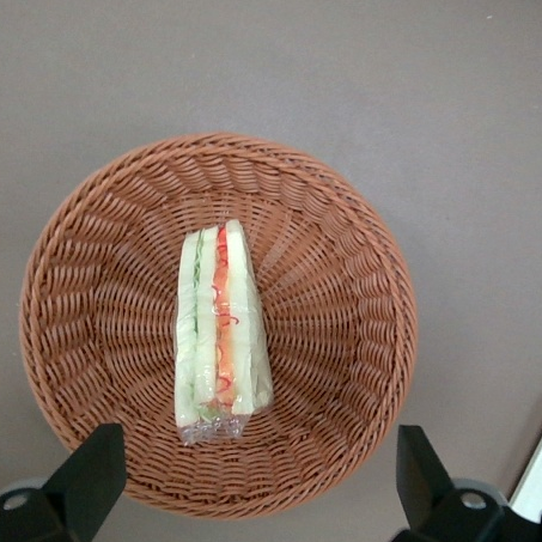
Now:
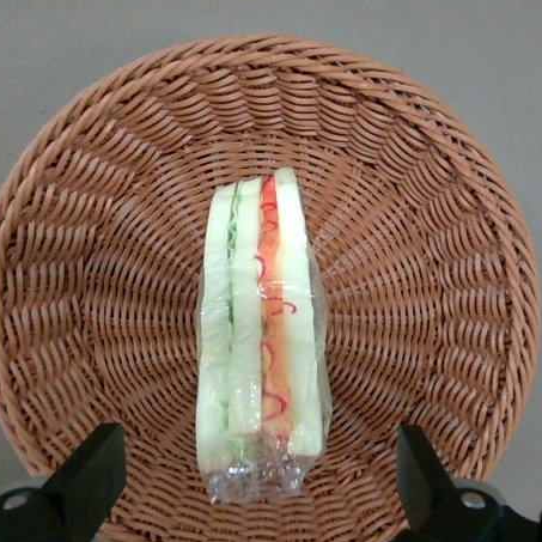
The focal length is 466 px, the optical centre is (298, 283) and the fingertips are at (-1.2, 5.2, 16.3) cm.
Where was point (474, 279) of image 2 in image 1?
[374, 291]
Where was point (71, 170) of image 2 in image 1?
[82, 229]
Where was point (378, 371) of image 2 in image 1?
[313, 360]
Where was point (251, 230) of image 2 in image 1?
[210, 266]
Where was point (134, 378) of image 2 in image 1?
[134, 374]
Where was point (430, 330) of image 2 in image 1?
[350, 329]
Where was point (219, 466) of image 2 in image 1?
[188, 422]
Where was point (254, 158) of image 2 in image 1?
[213, 210]
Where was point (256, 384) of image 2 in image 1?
[210, 371]
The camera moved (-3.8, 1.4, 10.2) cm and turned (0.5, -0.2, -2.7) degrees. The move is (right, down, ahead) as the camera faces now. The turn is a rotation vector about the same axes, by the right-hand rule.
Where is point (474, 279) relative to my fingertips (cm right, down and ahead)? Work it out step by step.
Match in image 1: (374, 291)
Lens distortion: small
Corrected for the turn = (374, 291) rotated by (-0.5, 0.2, 2.7) degrees = (375, 299)
Shift in x = 375 - 474 = -99 px
Pixels from centre = 375 - 298 = 77 px
Depth = (focal length * move right - pixels from centre * move ahead) / shift = (466 * (-3.8) - 77 * 10.2) / (-99) = (-1770.8 - 785.4) / (-99) = -2556.2 / (-99) = 25.8 cm
Right of the camera = (x - centre x) * depth / focal length = (474 - 298) * 25.8 / 466 = 9.7 cm
Down from the camera = (y - centre y) * depth / focal length = (279 - 283) * 25.8 / 466 = -0.2 cm
From the fingertips = (right, down, depth) - fingertips = (9.7, -0.2, 25.8) - (-1.2, 5.2, 16.3) = (10.9, -5.4, 9.5) cm
Would the fingertips close on that exact spot? no
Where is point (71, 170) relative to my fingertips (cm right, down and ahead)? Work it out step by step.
Match in image 1: (82, 229)
Lens distortion: small
Corrected for the turn = (82, 229) rotated by (-0.5, 0.2, 2.7) degrees = (87, 223)
Shift in y = 223 - 170 = 53 px
Pixels from centre = 223 - 283 = -60 px
Depth = (focal length * move down - pixels from centre * move ahead) / shift = (466 * 1.4 - (-60) * 10.2) / 53 = (652.4 - (-612)) / 53 = 1264.4 / 53 = 23.9 cm
Right of the camera = (x - centre x) * depth / focal length = (71 - 298) * 23.9 / 466 = -11.6 cm
Down from the camera = (y - centre y) * depth / focal length = (170 - 283) * 23.9 / 466 = -5.8 cm
From the fingertips = (right, down, depth) - fingertips = (-11.6, -5.8, 23.9) - (-1.2, 5.2, 16.3) = (-10.4, -11.0, 7.6) cm
Would the fingertips close on that exact spot? no
